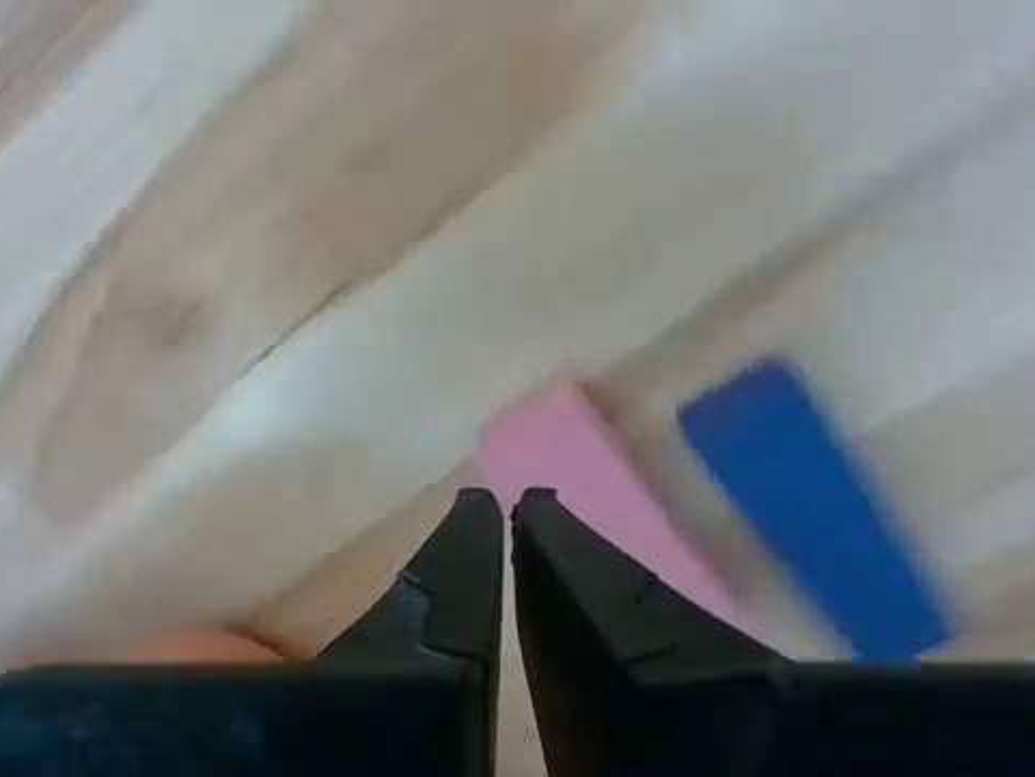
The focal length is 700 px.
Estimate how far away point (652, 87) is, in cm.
11.9
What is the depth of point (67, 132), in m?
0.131
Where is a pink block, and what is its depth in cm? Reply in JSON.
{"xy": [550, 445], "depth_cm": 14.6}
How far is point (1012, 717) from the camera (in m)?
0.036
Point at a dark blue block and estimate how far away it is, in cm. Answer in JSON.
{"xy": [762, 439], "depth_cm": 13.7}
